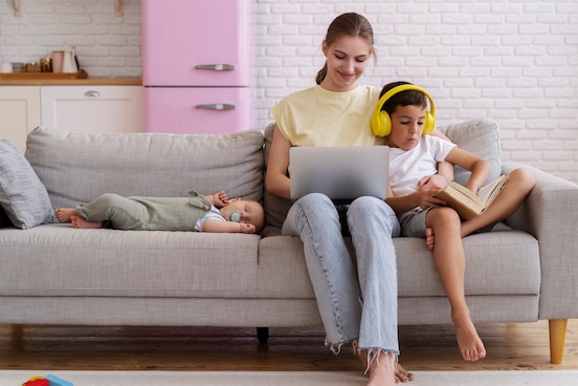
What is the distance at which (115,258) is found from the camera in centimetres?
269

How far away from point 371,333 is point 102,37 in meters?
3.91

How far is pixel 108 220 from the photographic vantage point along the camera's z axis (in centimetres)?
298

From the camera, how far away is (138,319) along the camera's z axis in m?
2.70

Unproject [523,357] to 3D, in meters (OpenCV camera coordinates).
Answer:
(0.78, 0.55, 2.84)

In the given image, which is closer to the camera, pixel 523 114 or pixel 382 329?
pixel 382 329

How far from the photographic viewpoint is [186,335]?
3.13 m

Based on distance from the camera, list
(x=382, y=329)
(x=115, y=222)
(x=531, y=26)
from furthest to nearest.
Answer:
(x=531, y=26) > (x=115, y=222) > (x=382, y=329)

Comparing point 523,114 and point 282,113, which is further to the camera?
point 523,114

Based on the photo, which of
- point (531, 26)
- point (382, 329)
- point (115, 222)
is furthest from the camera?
point (531, 26)

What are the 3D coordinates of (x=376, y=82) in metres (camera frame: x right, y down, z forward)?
(0.58, -0.74, 5.66)

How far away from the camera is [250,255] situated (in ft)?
8.79

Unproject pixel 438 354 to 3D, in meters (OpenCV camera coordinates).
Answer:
(0.50, 0.54, 2.87)

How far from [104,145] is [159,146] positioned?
0.22 meters

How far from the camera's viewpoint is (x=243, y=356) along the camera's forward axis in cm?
287

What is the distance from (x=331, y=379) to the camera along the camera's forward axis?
8.50 ft

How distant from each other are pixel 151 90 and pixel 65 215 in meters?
2.21

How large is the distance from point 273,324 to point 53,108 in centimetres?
312

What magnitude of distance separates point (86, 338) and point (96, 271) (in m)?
0.50

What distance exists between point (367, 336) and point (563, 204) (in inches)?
31.2

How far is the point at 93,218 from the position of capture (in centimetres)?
293

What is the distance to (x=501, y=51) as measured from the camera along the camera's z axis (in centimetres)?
563

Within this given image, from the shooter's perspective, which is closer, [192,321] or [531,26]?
[192,321]
